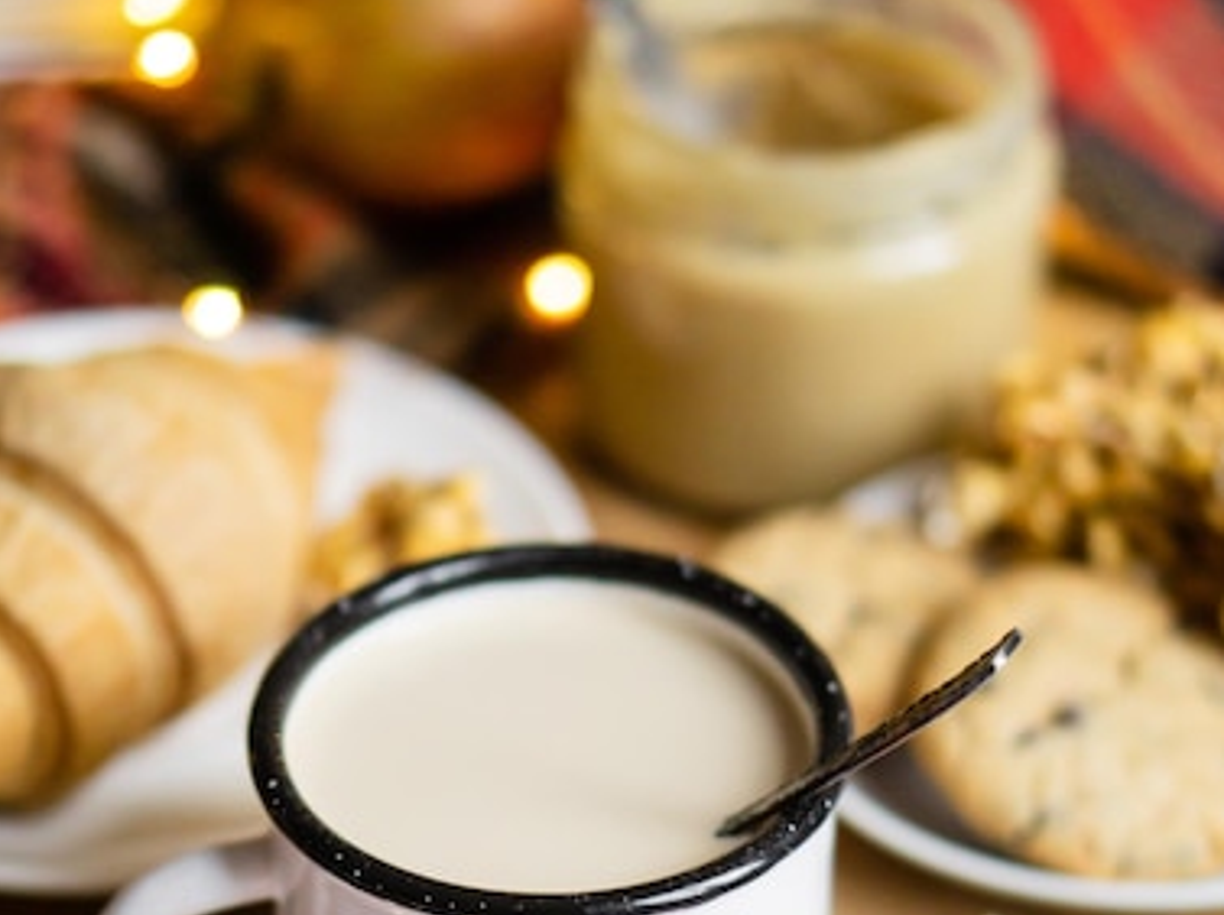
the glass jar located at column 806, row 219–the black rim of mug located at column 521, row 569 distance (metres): 0.14
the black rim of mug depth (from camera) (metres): 0.57
